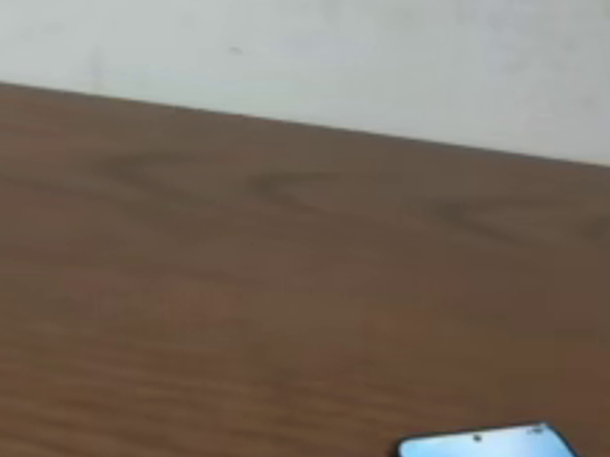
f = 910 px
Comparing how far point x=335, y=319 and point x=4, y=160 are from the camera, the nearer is point x=335, y=319.
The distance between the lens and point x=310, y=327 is 16.5 inches.
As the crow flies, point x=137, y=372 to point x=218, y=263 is 3.9 inches.
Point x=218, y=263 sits 17.8 inches from the camera.
